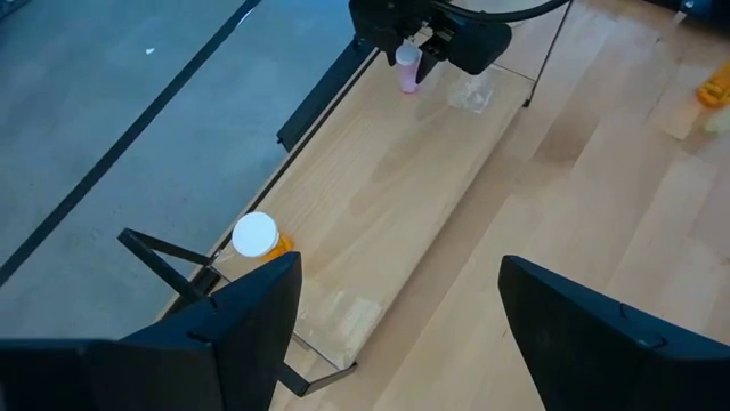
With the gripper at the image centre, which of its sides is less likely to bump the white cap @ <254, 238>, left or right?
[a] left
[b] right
[b] right
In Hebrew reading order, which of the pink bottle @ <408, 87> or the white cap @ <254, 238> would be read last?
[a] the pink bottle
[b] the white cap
[b] the white cap
